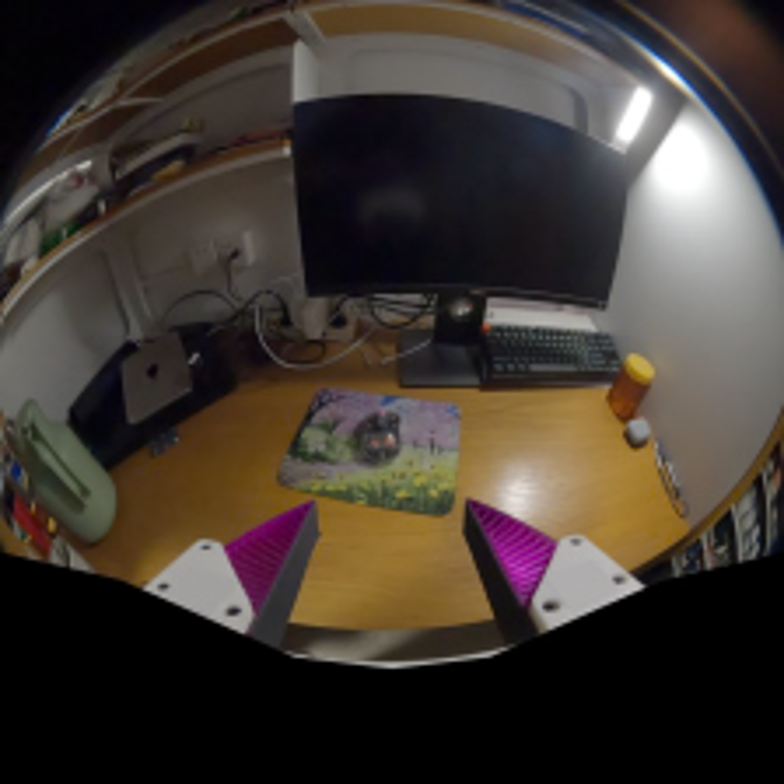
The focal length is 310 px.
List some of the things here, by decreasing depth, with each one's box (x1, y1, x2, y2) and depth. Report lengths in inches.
white power outlet: [189, 242, 217, 276], 23.6 in
white power outlet: [214, 231, 256, 266], 23.3 in
black keyboard: [480, 326, 620, 388], 22.0 in
colorful mouse pad: [280, 388, 462, 514], 18.4 in
orange pill bottle: [609, 354, 654, 420], 18.0 in
black computer monitor: [294, 94, 626, 308], 14.5 in

